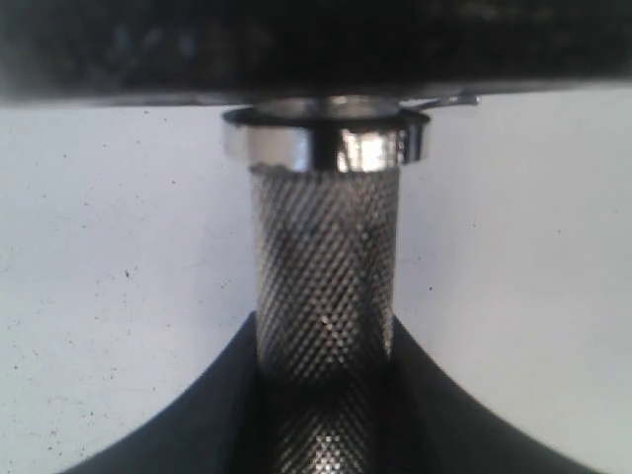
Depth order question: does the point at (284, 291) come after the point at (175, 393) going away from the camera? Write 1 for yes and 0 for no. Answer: 0
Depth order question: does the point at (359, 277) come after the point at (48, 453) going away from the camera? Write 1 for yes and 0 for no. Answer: 0
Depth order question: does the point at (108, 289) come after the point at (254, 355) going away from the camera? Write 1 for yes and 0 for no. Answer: 1
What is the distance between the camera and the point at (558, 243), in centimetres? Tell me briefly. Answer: Looks like 18.6 centimeters.
